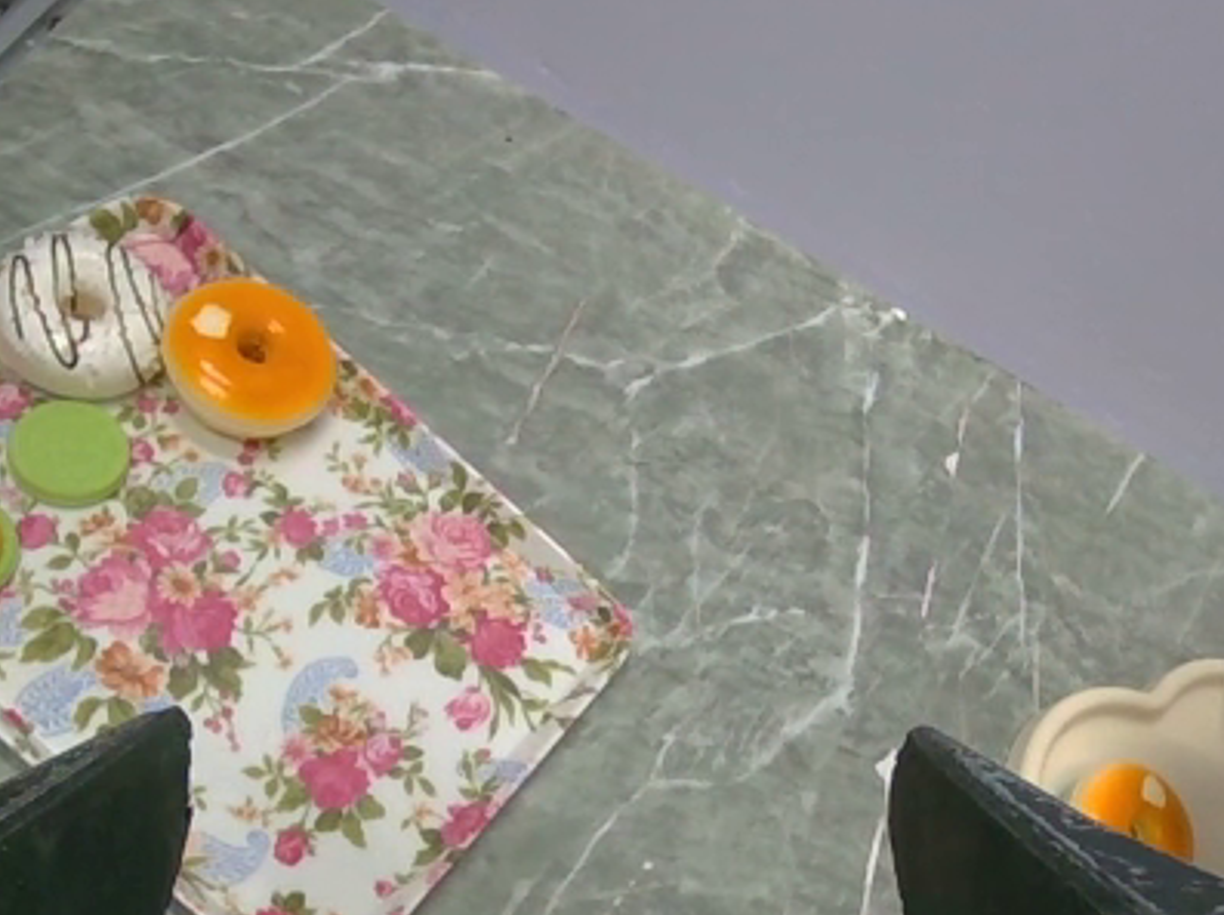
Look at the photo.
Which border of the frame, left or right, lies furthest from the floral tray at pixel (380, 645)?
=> right
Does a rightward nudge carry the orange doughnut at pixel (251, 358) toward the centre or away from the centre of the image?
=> toward the centre
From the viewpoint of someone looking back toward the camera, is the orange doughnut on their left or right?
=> right
